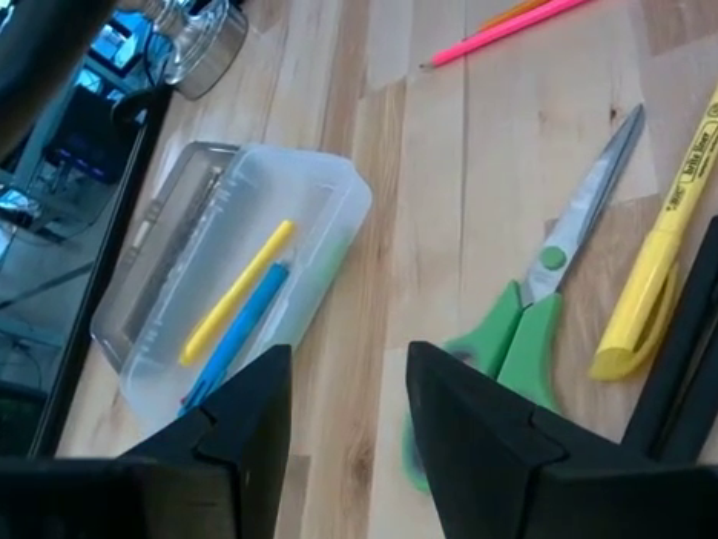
Input: Which side of the image is free of the yellow pen at pixel [643, 312], left or right?
Output: left
Input: Tap the yellow pen at pixel [643, 312] on its left side, camera view. Does the yellow pen at pixel [643, 312] end up farther or closer, relative to the blue pen at pixel [240, 324]?
Output: farther
Input: Does the yellow pen at pixel [643, 312] fail to be nearer the camera than the blue pen at pixel [240, 324]?
Output: no
